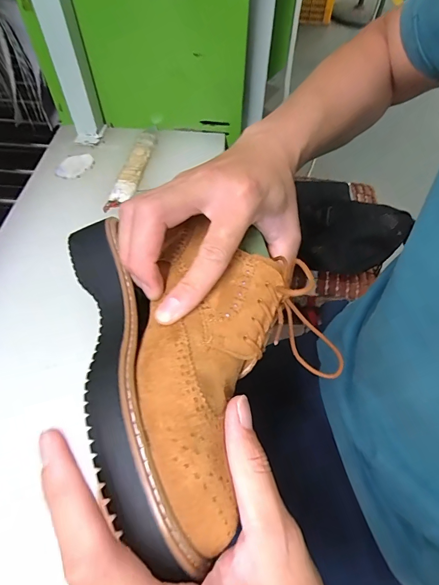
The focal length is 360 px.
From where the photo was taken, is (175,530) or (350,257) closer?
(175,530)

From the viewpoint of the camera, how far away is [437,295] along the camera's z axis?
0.233m

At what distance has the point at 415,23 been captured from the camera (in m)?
0.305

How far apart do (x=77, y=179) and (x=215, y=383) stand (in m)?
0.359

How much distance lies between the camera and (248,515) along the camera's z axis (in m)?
0.175

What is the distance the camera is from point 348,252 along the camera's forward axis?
1.921ft

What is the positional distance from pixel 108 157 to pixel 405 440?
18.09 inches

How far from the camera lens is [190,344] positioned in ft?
0.687

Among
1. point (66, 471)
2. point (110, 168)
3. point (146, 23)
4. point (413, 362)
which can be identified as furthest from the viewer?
point (110, 168)

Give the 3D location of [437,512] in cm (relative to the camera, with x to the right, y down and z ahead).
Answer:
(17.1, 17.1, 27.7)

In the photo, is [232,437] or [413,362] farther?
[413,362]

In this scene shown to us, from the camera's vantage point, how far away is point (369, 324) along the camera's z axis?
28.8 centimetres

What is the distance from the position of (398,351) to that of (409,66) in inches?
11.10

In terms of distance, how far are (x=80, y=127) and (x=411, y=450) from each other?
21.13 inches

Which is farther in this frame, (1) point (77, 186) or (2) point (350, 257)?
(2) point (350, 257)

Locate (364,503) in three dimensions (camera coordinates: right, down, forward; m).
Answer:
(0.128, 0.184, 0.312)

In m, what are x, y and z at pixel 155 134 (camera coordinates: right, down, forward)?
(-0.087, -0.219, 0.490)

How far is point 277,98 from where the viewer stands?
59.9 centimetres

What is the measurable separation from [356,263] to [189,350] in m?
0.458

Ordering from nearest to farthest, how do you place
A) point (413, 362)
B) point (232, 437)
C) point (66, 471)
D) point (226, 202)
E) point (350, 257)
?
1. point (66, 471)
2. point (232, 437)
3. point (226, 202)
4. point (413, 362)
5. point (350, 257)

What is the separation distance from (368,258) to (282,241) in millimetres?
368

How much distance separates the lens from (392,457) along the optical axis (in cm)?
28.9

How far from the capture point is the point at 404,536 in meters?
0.292
